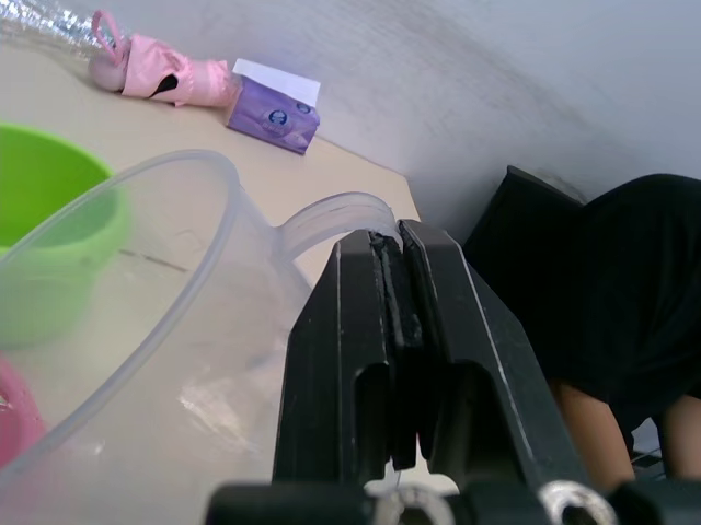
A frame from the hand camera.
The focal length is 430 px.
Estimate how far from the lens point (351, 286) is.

6.7 cm

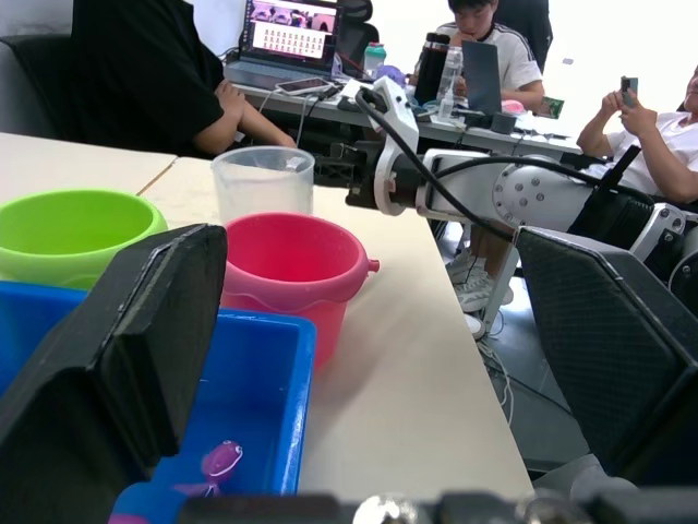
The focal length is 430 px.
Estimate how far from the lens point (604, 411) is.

6.9 cm

